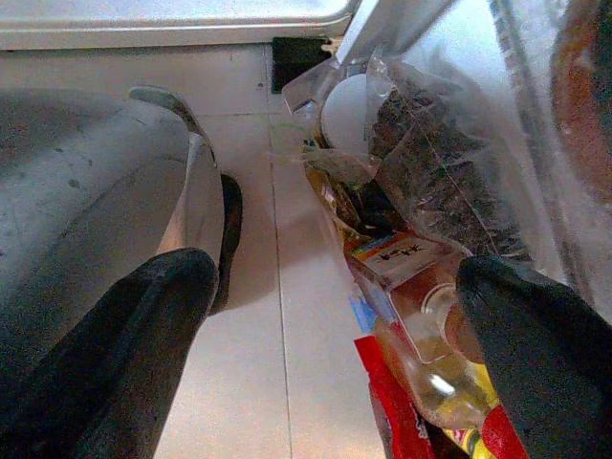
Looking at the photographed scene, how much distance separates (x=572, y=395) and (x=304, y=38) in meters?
0.538

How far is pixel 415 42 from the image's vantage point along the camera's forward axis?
0.332 metres

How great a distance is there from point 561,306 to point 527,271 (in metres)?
0.016

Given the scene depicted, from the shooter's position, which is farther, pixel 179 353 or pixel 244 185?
pixel 244 185

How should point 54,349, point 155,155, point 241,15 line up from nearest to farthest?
point 54,349
point 155,155
point 241,15

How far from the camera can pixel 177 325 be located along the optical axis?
0.080 m

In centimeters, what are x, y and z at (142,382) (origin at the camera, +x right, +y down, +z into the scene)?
(-2.8, 2.7, 6.6)

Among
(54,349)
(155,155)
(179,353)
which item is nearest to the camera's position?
(54,349)

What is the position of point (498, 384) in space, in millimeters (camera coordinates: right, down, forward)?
(44, 36, 88)

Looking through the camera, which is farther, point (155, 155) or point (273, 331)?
point (273, 331)

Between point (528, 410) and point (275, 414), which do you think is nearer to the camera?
point (528, 410)

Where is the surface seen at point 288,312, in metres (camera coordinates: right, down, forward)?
(-0.027, 0.129, 0.577)

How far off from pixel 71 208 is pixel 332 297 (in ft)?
1.630

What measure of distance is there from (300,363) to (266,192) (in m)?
0.258

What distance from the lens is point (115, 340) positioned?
0.063 m

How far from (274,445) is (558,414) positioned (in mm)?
585

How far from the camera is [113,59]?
20.05 inches

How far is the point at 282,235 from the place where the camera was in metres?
0.579

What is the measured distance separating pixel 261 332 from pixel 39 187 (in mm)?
502

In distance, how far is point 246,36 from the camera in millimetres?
521

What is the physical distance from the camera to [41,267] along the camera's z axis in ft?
0.301

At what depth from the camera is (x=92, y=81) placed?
512mm

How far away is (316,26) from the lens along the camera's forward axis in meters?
0.510
